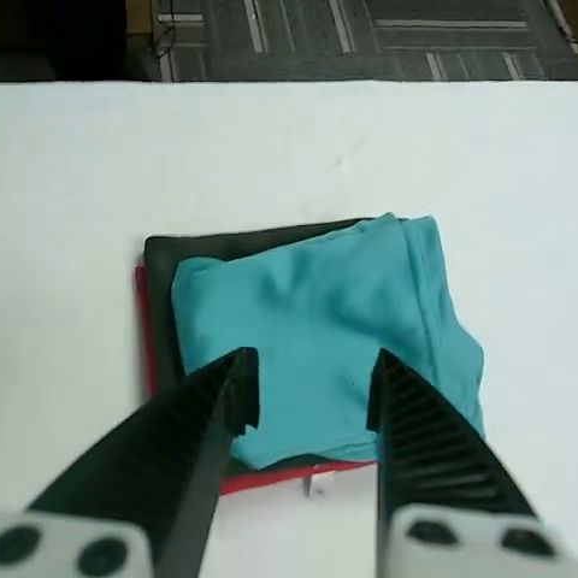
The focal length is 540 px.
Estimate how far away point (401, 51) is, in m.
1.36
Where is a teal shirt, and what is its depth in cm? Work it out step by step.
Location: (313, 302)
Edges: (306, 238), (355, 461)
Apparent size = √((355 − 306)² + (461 − 238)²) = 228 px
Actual size ≈ 12.4 cm
Distance from the camera = focal length × actual size / apparent size = 540 × 12.4 / 228 = 29.4 cm
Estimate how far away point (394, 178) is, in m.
0.41
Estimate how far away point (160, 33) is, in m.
1.25
